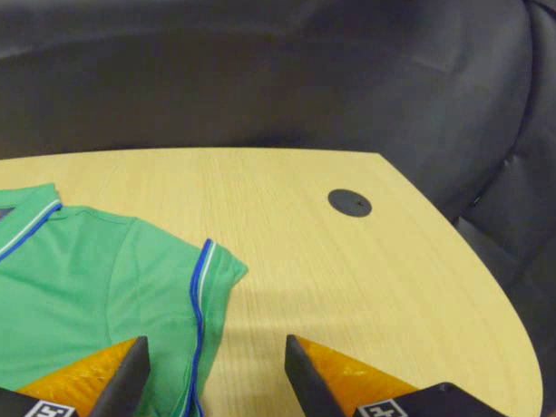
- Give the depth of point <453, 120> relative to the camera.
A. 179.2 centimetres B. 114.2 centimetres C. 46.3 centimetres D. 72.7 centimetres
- C.
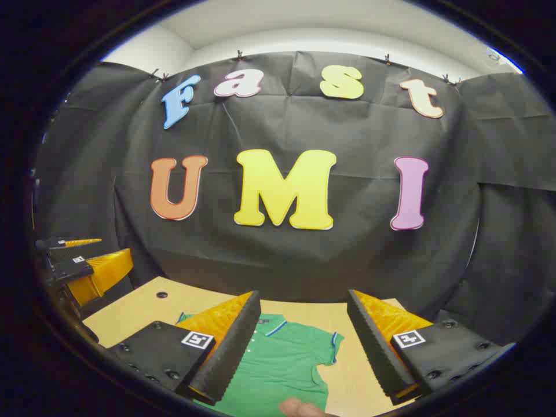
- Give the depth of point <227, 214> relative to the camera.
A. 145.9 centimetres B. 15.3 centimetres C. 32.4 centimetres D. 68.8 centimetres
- D.
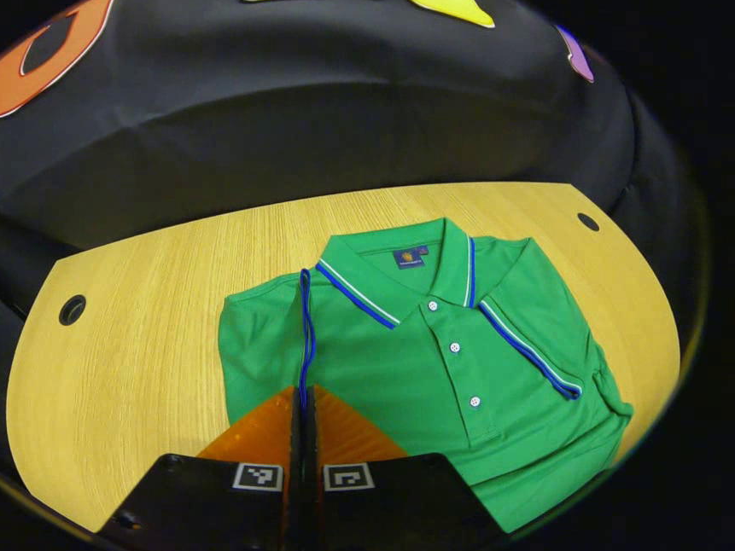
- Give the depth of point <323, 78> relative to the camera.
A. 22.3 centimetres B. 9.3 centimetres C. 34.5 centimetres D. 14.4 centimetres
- A.
